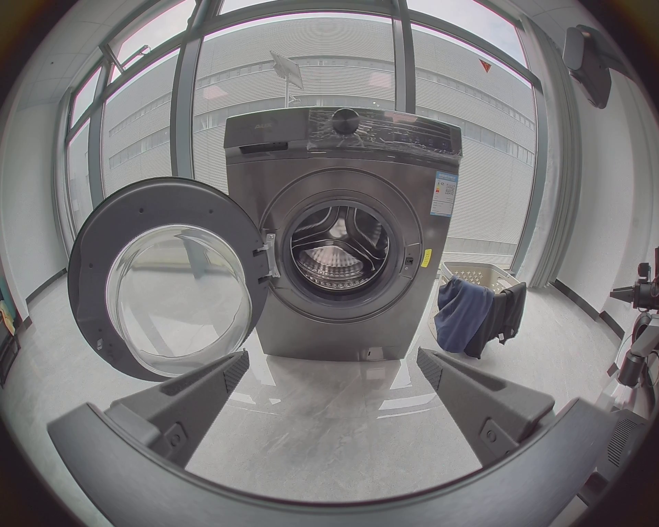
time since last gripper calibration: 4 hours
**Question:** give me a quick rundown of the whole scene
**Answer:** A dark grey front-loading washing machine stands in front of large windows with its round door swung open. To its right is a light-coloured basket with dark clothes draped over the rim. Two dark gripper jaws reach in from the bottom of the view, over a pale, shiny floor.

**Question:** Need the camera-distance difference: the grey front-loading washing machine near column 344, row 239 minus the spot at pixel column 369, row 285.
**Answer:** About 193mm.

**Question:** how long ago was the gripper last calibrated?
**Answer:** It was last calibrated 4 hours ago.

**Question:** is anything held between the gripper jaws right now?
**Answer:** No, they're empty.

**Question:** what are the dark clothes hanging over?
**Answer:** They're hanging over the edge of the light-coloured basket.

**Question:** Estimate depth: the beige laundry basket near column 481, row 274.
**Answer:** I'd estimate 780mm.

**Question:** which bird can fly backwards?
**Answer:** Hummingbirds can fly backwards.

**Question:** Give me the range from the camera to the spot at pixel column 287, row 283.
**Answer:** Its depth is about 525mm.

